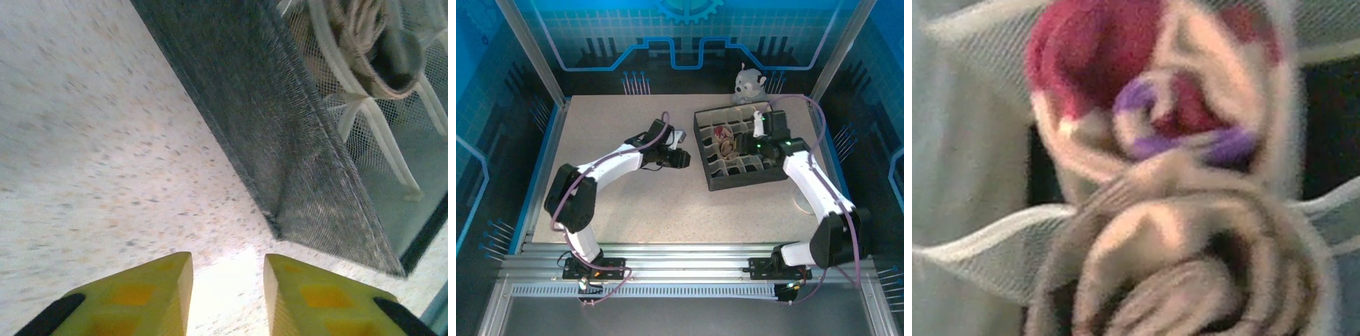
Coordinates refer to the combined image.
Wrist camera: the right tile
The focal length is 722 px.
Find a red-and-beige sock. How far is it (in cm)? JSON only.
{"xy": [1144, 55], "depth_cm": 22.4}
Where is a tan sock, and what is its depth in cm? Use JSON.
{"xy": [1180, 313], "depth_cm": 20.4}
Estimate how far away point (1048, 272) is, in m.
0.208
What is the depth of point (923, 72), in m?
0.247
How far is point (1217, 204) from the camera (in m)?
0.202
